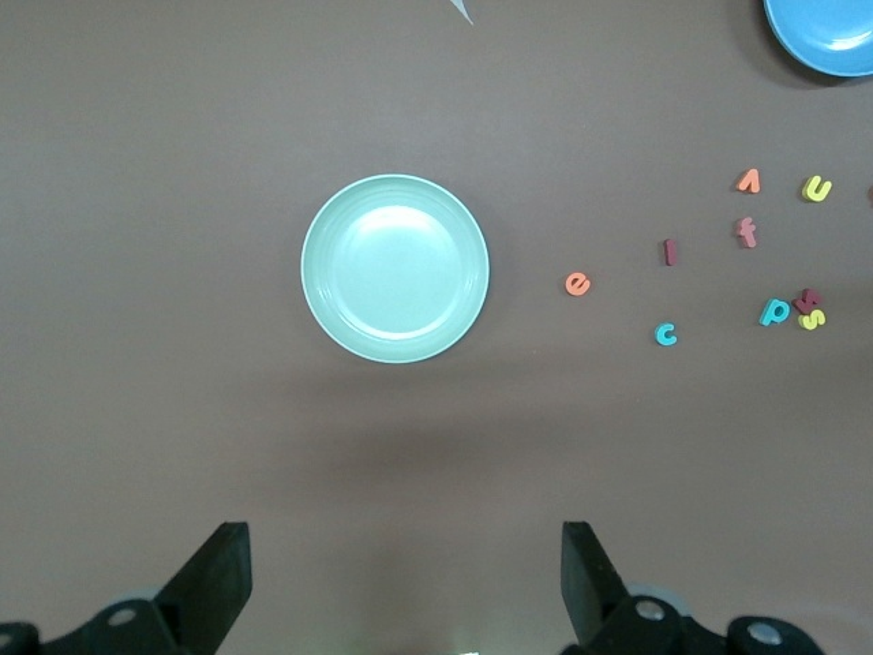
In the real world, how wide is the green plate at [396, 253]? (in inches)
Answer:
Close to 7.7 in.
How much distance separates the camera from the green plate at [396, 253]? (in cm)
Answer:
It's 56.9 cm away.
